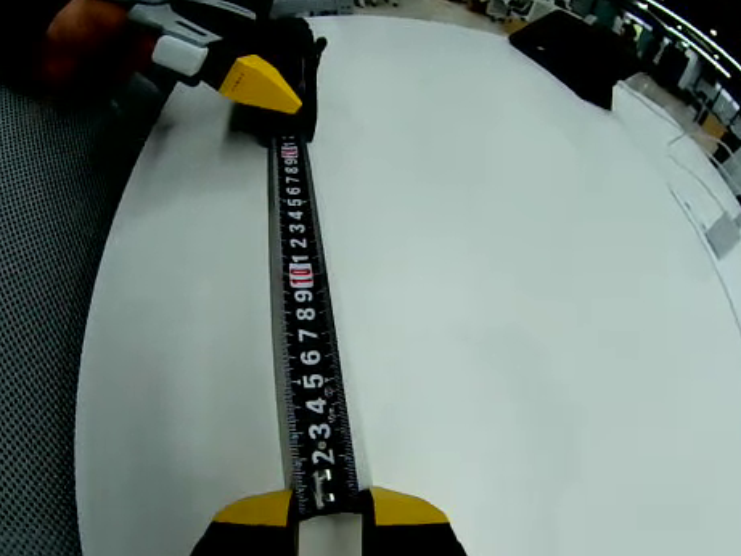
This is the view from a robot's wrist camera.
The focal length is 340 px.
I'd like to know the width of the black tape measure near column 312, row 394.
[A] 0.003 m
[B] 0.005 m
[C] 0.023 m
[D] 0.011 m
C
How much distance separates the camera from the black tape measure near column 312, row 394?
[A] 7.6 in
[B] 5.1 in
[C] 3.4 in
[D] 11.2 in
B
